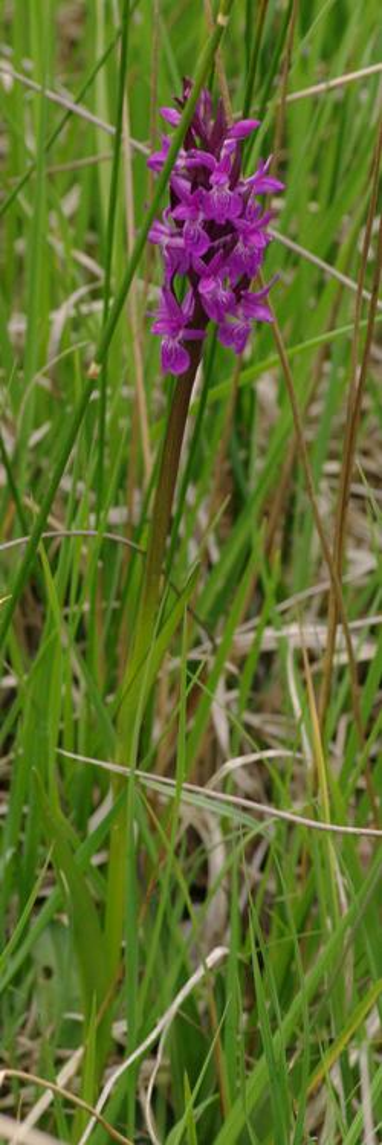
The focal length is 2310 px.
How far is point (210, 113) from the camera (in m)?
0.450
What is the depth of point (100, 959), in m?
0.511
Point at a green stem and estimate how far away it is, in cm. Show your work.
Position in the image: (133, 677)
Edge pixels: (110, 974), (197, 342)
Span in pixels = √((197 − 110)² + (974 − 342)²) = 638 px
True span ≈ 13.5 cm
Distance from the camera = focal length × true span ÷ span in pixels = 2310 × 13.5 ÷ 638 = 48.9 cm
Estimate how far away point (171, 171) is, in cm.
43.8
